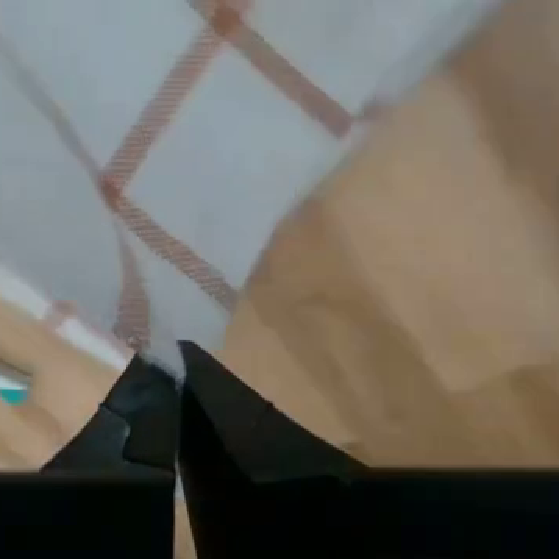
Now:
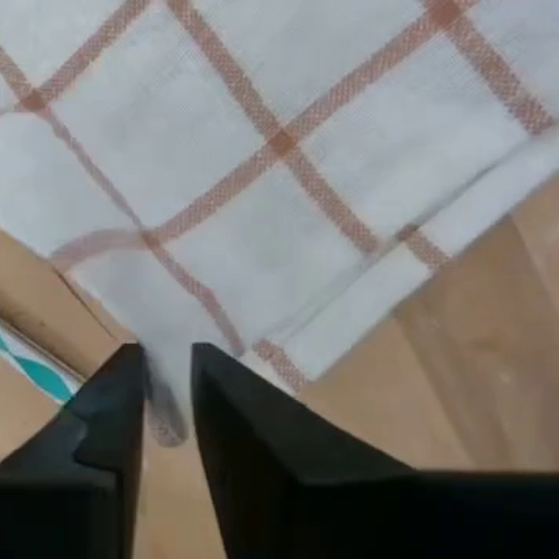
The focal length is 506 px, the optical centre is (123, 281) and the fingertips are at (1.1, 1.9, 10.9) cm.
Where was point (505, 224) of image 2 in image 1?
[312, 203]
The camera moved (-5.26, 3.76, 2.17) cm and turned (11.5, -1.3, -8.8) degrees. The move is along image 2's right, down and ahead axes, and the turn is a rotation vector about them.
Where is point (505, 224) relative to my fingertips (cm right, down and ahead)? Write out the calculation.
Same point in image 1: (312, 203)
Lens distortion: small
With the camera's turn undone = (312, 203) rotated by (-11.5, 1.3, 8.8) degrees = (326, 335)
Disparity in x = 326 - 505 = -179 px
Pixels from centre = 326 - 123 = 203 px
Depth = (focal length * move right - pixels from centre * move ahead) / disparity = (506 * (-5.26) - 203 * 2.17) / (-179) = (-2661.56 - 440.51) / (-179) = -3102.07 / (-179) = 17.3 cm
Right of the camera = (x - centre x) * depth / focal length = (505 - 123) * 17.3 / 506 = 13.1 cm
Down from the camera = (y - centre y) * depth / focal length = (224 - 281) * 17.3 / 506 = -1.9 cm
Offset = (right, down, depth) - fingertips = (13.1, -1.9, 17.3) - (1.1, 1.9, 10.9) = (12.0, -3.8, 6.4) cm
Is that point where the fingertips would close? no
